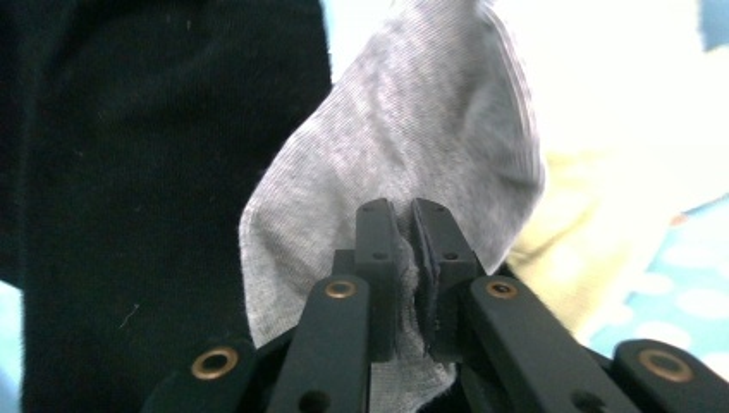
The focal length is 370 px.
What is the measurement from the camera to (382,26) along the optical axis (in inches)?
3.83

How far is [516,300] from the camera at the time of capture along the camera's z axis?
69 millimetres

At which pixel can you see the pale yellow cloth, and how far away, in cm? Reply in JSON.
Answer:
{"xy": [594, 162], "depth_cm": 12.3}

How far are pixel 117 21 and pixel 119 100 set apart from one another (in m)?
0.020

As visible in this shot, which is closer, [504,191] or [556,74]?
[504,191]

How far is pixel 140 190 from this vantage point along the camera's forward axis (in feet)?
0.339

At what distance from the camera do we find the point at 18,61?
3.77 inches

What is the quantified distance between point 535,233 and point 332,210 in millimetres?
72

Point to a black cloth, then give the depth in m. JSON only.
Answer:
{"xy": [129, 188], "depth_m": 0.103}

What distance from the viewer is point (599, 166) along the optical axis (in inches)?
4.82

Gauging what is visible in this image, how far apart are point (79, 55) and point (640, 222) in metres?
0.166

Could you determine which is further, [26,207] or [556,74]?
[556,74]

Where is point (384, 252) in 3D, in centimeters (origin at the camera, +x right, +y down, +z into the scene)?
(0.4, 1.0, 8.2)

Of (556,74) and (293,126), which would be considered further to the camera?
(556,74)

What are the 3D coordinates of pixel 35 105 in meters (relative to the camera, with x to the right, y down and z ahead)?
(-0.084, -0.026, 0.094)

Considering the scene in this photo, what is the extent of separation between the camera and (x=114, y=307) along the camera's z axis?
107 mm

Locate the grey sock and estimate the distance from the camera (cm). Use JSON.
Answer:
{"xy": [404, 147], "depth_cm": 10.5}

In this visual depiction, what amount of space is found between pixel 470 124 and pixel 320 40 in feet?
0.167

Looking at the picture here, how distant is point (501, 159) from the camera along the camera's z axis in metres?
0.096

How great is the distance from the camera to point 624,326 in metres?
0.083
